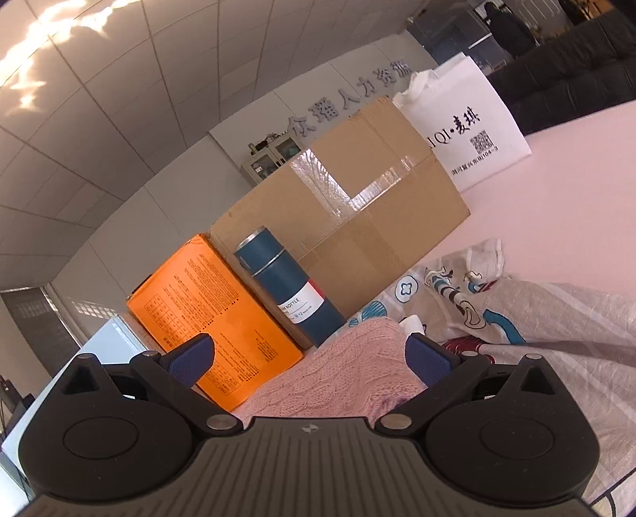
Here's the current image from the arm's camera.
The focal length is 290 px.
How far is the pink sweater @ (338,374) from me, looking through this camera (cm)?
23.3
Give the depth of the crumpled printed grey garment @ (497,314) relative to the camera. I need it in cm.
17.7
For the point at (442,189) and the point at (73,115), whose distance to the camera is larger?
point at (73,115)
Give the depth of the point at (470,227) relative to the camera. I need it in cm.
46.6
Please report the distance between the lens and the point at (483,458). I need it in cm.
4.0
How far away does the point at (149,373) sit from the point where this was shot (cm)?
7.4
